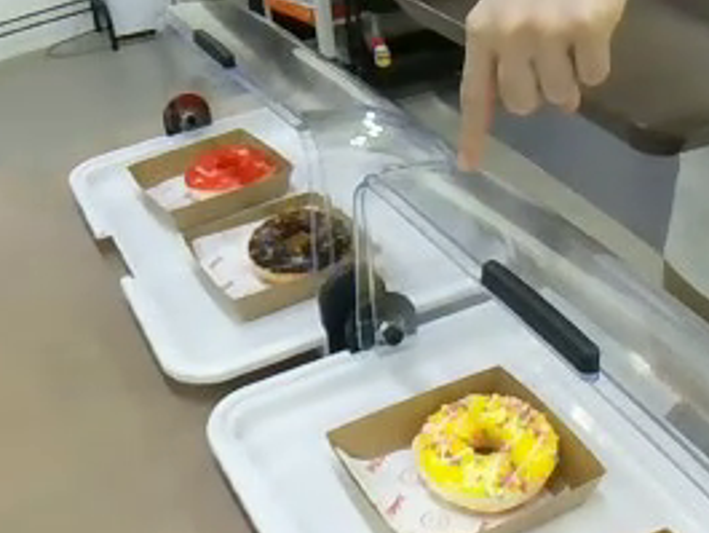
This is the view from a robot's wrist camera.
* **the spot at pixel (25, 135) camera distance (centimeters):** 344
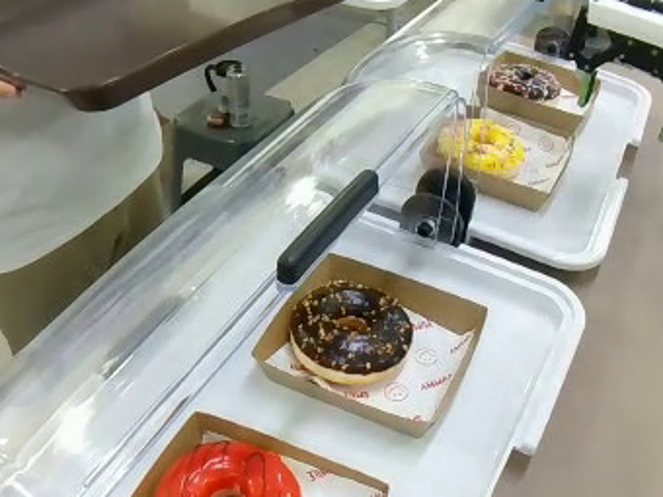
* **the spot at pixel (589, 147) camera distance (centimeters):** 80
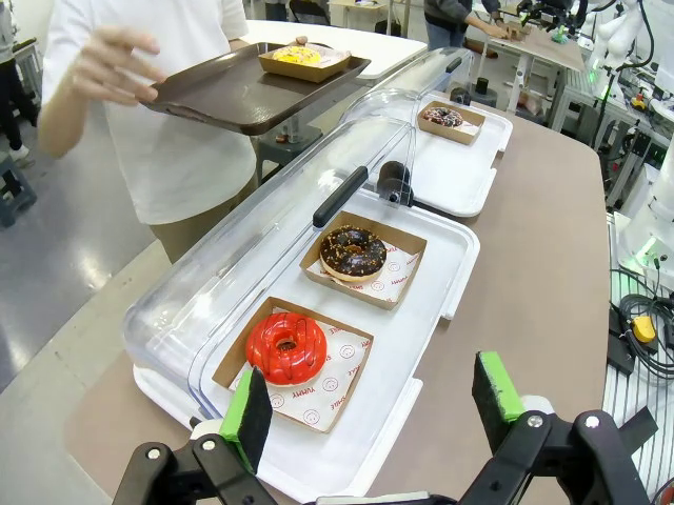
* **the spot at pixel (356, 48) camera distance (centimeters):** 131
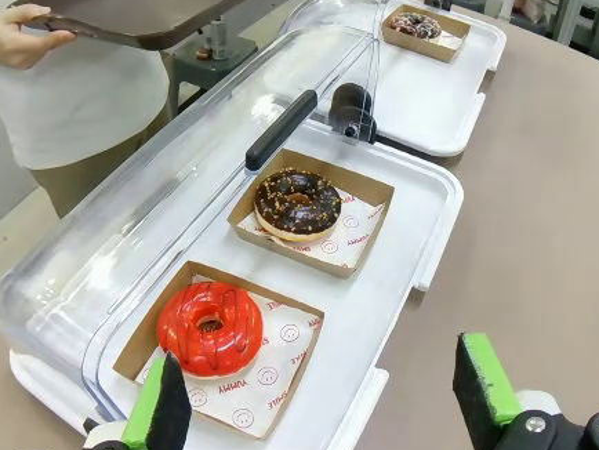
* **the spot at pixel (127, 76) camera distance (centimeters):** 71
